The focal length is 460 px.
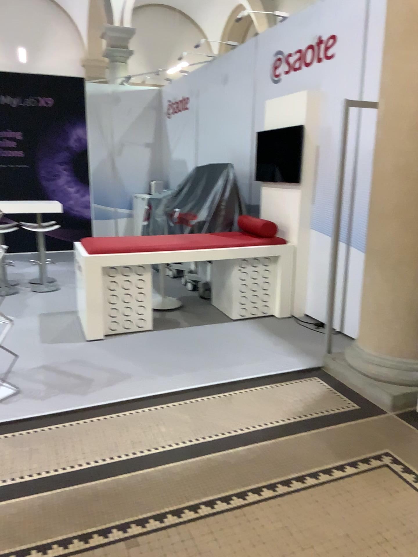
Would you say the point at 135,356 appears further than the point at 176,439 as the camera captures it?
Yes

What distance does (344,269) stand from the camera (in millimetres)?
3527

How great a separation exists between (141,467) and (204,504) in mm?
411

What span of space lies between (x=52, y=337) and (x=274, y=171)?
263cm

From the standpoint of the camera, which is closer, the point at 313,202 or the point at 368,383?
the point at 368,383

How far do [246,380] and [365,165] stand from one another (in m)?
1.96

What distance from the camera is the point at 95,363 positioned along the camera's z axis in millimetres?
3543

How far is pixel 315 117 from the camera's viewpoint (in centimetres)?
425

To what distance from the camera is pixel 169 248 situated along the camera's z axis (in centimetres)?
428

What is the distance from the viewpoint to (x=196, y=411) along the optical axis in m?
2.87

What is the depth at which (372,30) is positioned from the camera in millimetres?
3574

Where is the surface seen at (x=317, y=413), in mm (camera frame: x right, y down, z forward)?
(678, 872, 2857)

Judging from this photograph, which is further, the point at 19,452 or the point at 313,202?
the point at 313,202

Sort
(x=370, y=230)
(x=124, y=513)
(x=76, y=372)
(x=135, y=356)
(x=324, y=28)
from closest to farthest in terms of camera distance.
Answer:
(x=124, y=513)
(x=370, y=230)
(x=76, y=372)
(x=135, y=356)
(x=324, y=28)

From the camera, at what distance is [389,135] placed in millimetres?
2826

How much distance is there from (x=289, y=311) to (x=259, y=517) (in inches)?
115

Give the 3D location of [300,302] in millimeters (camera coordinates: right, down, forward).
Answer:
(941, 307, 4715)

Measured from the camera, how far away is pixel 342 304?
3471 mm

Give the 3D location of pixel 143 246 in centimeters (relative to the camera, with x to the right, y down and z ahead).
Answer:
(-60, -25, 430)

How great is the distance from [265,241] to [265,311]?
2.39 feet

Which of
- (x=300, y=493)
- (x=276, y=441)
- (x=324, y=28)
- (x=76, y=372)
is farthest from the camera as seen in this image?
(x=324, y=28)

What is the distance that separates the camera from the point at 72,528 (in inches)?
76.0

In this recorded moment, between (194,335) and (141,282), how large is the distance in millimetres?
681
